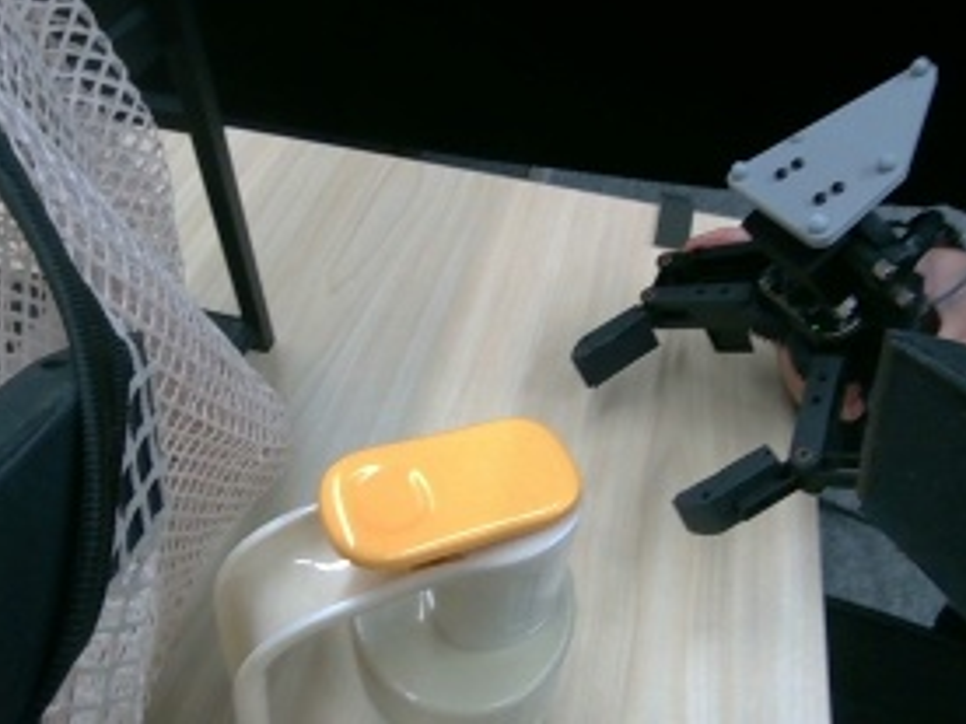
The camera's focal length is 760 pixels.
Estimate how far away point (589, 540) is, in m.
0.333
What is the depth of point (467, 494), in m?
0.151
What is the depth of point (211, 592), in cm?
31.2
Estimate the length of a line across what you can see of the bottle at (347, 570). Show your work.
Real span: about 7.9 cm
Endpoints: (218, 570), (568, 570)
Span in pixels = 568 - 218 = 350 px
